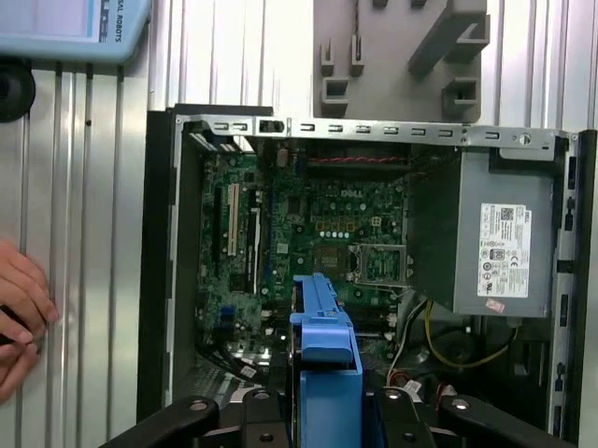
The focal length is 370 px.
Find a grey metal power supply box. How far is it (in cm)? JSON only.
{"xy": [491, 233], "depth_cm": 30.8}
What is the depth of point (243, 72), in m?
0.47
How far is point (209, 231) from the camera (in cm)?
45.1
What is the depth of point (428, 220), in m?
0.38
